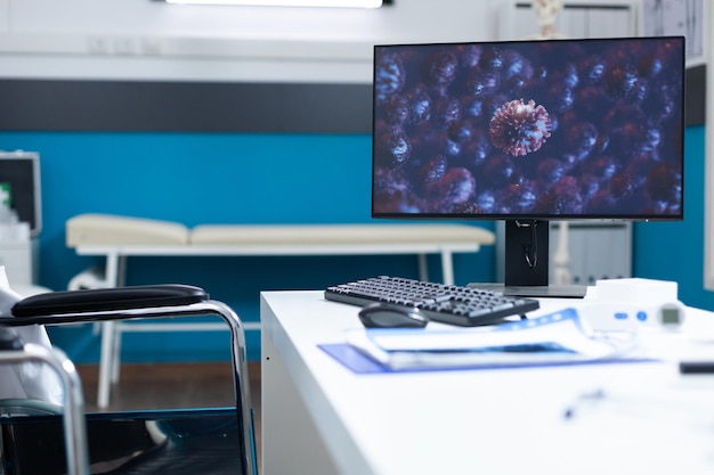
<question>Who's closer to the camera, the computer monitor at <529, 137> or the small white device?</question>
<answer>the small white device</answer>
<question>The small white device at <633, 305> to the monitor stand at <529, 263>, how far? Measure in meters.</question>
<answer>about 0.55 metres</answer>
<question>Width of the computer monitor at <529, 137> please. Measure in meters.</question>
<answer>about 0.54 metres</answer>
<question>I need to know which of the monitor stand and the black keyboard is farther from the camera.</question>
<answer>the monitor stand</answer>
<question>Tell me how long the small white device is, end to end. Measure in meters.</question>
<answer>about 0.14 metres</answer>
